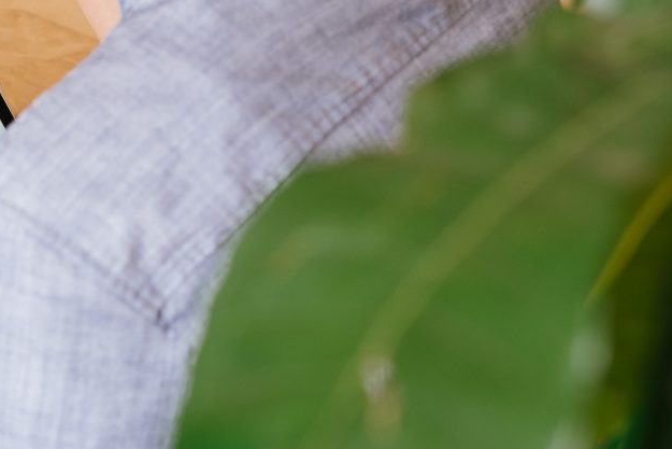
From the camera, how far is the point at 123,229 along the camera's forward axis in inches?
21.9

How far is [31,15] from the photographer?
1320mm

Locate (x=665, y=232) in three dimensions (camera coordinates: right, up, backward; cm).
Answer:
(6, 0, -22)

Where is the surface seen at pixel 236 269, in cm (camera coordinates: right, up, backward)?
(-2, -1, -20)

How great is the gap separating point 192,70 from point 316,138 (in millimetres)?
72

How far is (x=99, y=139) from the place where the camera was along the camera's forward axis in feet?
1.86

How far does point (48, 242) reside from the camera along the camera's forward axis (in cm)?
55

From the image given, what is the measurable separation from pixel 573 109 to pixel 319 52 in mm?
417

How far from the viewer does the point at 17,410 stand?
576mm

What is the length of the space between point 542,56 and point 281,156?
36cm

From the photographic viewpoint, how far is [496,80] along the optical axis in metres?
0.23

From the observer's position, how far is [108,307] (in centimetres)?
56

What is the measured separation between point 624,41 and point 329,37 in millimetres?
398

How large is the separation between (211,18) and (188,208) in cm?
11

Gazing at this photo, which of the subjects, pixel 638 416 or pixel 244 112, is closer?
pixel 638 416

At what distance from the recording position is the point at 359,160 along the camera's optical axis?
0.21 m

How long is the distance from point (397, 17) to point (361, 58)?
1.7 inches

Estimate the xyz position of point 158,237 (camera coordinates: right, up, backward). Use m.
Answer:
(-0.09, -0.01, -0.56)

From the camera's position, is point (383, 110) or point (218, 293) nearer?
point (218, 293)

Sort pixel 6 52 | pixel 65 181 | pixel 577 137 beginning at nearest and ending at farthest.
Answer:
pixel 577 137 < pixel 65 181 < pixel 6 52

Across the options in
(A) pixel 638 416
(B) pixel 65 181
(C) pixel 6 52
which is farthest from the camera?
(C) pixel 6 52

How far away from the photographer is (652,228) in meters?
0.22

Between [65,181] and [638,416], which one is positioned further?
[65,181]
